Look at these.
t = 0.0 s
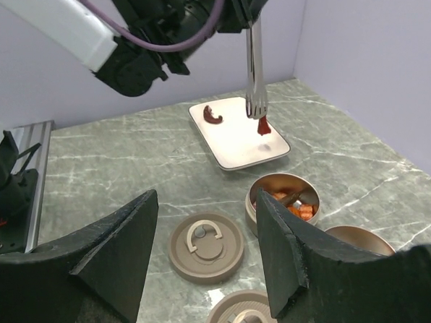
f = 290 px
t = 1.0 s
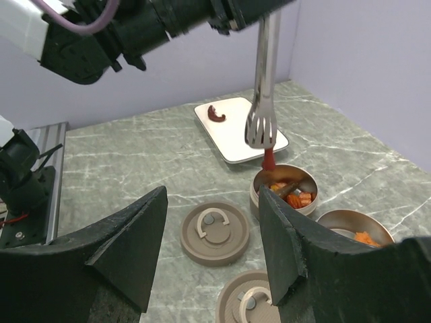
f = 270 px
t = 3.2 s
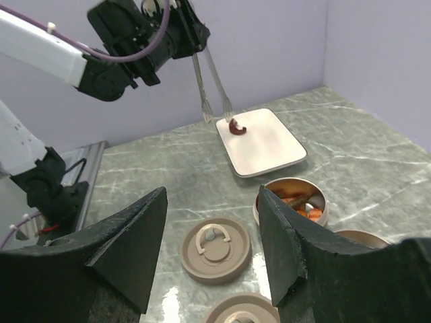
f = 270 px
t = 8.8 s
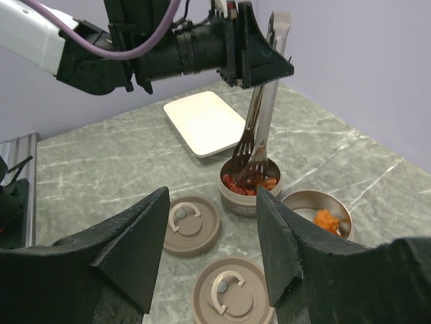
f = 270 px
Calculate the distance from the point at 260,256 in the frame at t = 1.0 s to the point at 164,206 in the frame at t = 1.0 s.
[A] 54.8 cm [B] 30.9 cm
[B] 30.9 cm
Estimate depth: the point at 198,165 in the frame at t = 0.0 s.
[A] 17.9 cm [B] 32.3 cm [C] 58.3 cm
[C] 58.3 cm
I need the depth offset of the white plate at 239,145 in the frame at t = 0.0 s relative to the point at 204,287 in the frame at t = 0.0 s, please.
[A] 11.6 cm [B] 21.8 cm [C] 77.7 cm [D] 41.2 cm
[B] 21.8 cm
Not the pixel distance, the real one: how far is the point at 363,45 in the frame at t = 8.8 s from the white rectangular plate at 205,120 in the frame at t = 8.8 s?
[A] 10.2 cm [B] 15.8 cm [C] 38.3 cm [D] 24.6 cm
[C] 38.3 cm
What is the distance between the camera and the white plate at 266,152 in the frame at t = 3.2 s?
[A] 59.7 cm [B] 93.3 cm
[A] 59.7 cm
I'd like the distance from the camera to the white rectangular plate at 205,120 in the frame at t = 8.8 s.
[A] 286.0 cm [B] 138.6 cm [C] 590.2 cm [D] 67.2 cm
[D] 67.2 cm
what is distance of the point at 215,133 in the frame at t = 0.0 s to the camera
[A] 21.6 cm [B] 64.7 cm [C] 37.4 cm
[B] 64.7 cm
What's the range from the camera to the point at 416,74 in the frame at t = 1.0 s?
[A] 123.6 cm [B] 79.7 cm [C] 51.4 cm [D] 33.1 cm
[C] 51.4 cm
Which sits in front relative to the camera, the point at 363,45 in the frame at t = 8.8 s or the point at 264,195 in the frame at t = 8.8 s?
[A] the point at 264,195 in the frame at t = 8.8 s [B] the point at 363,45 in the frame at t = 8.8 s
[A] the point at 264,195 in the frame at t = 8.8 s
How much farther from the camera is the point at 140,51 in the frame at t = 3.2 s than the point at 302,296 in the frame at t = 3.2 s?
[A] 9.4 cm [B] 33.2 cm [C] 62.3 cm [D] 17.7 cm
[B] 33.2 cm
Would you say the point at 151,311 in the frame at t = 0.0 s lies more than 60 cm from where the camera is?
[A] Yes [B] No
[B] No
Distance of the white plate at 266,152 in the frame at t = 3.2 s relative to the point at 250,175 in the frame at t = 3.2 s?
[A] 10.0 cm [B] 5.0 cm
[A] 10.0 cm
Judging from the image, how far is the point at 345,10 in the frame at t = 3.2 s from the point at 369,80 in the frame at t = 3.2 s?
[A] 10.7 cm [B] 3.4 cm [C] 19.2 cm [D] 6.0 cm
[C] 19.2 cm
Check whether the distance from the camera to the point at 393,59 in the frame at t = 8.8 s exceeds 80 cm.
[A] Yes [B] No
[B] No
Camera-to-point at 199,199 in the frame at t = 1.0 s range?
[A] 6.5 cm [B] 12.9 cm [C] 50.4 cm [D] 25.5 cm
[C] 50.4 cm
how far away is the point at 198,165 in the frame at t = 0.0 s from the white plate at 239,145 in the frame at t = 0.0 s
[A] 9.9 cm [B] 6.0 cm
[A] 9.9 cm
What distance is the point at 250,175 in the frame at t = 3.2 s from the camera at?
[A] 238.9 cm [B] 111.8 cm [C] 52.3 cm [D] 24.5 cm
[C] 52.3 cm
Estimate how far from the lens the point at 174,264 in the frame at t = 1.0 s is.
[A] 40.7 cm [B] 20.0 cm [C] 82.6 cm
[A] 40.7 cm
